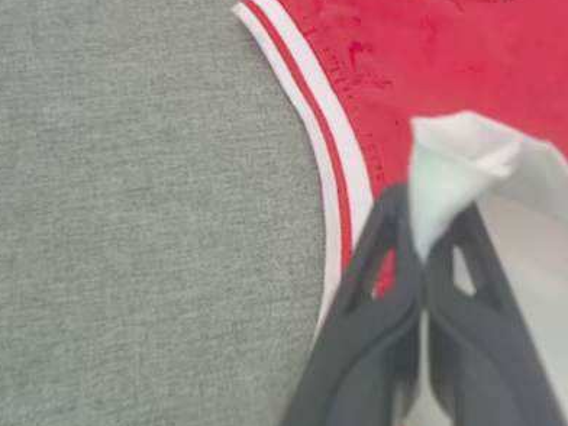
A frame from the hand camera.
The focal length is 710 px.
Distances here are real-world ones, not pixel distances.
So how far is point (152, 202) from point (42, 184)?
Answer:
3 cm
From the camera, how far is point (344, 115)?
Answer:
23 cm
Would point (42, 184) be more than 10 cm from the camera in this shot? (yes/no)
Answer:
Yes
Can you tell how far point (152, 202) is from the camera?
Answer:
22 cm
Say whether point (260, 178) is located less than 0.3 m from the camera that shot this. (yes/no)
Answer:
Yes
